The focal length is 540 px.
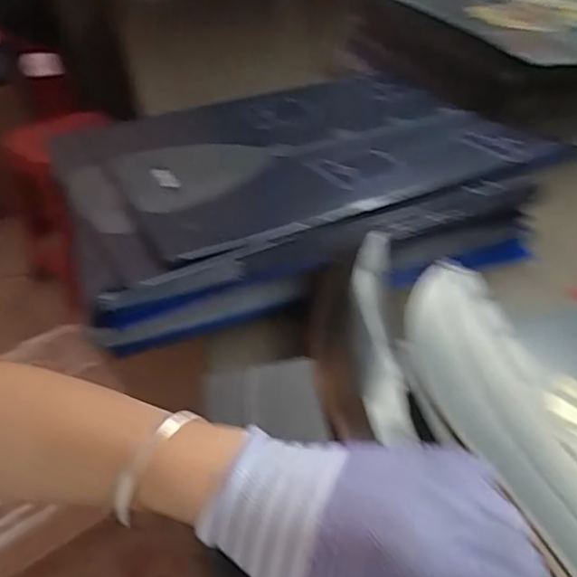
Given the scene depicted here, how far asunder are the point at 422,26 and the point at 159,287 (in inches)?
21.28

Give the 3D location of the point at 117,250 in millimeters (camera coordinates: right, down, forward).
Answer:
(-127, -28, 405)

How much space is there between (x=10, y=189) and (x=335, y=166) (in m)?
1.88

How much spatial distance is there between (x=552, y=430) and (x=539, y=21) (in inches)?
23.97

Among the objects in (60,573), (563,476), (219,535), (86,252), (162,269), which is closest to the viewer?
(219,535)

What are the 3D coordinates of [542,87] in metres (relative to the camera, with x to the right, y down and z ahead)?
(0.278, -0.221, 0.575)

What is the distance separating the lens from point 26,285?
1990 millimetres

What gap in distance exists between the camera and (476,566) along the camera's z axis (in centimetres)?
19.2

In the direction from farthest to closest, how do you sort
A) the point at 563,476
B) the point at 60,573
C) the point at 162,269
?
the point at 60,573, the point at 162,269, the point at 563,476

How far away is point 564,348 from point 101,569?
1.10 m

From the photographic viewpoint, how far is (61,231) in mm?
1953

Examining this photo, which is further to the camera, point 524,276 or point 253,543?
point 524,276

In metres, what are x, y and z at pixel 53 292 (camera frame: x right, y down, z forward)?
(-0.844, 0.013, 1.978)

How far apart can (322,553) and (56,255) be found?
6.447 ft

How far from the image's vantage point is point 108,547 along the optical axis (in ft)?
3.76

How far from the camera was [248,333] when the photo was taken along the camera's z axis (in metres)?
0.45

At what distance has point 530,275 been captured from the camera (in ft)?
1.62

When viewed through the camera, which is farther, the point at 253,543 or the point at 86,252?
the point at 86,252

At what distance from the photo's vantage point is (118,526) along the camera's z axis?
116.8cm

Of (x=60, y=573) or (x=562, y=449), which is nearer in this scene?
(x=562, y=449)

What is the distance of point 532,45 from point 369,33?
301 millimetres

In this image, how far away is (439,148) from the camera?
20.96 inches

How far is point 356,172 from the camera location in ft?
1.56
